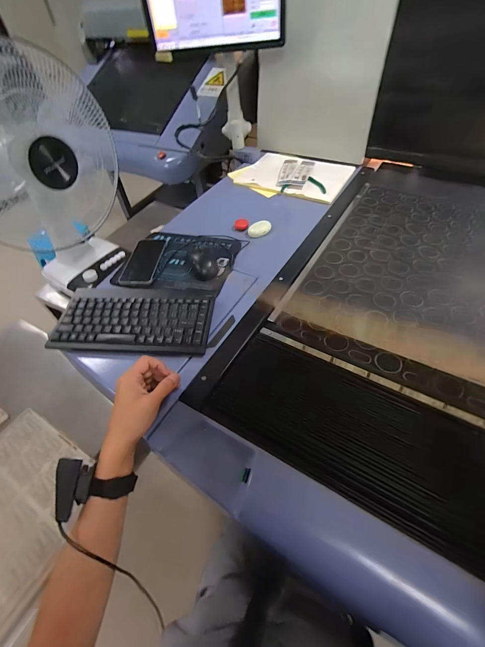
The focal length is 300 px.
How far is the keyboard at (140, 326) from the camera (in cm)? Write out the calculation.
Edges: (58, 319), (210, 326)
Physical span ≈ 29.0 cm
Apparent span = √((210 - 58)² + (326 - 319)²) = 152 px
Distance = focal length · physical span / apparent span = 300 · 29.0 / 152 = 57.2 cm
